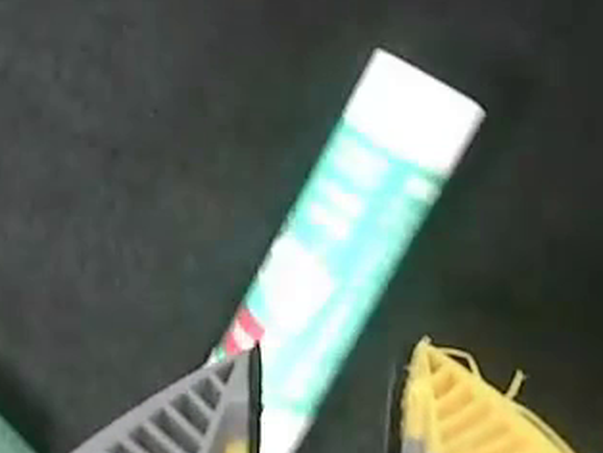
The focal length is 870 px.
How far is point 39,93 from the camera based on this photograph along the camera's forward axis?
0.558 ft

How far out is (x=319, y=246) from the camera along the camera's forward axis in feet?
0.526

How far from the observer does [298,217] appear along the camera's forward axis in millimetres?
162

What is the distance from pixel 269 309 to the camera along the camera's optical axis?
0.543 ft

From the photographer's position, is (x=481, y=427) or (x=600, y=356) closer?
(x=481, y=427)

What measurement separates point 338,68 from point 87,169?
54mm

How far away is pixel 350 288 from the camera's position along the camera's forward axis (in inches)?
6.34

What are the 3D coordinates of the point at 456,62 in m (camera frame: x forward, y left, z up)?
(0.160, -0.029, 0.030)

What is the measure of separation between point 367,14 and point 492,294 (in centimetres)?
5.9

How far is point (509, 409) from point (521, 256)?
0.205ft

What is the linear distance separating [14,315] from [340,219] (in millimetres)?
74

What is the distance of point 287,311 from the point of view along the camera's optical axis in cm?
16.4

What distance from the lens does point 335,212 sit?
0.158 meters

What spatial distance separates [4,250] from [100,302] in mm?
22

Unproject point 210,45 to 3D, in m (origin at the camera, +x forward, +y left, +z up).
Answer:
(0.165, 0.017, 0.034)

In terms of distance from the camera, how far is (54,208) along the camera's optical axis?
17.5cm

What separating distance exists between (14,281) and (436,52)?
97 mm

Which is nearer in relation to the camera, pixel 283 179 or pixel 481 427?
pixel 481 427

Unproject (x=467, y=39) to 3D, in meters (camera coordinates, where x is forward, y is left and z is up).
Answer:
(0.158, -0.030, 0.034)

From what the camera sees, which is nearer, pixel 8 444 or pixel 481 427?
pixel 481 427

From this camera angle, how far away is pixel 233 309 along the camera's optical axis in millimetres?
177
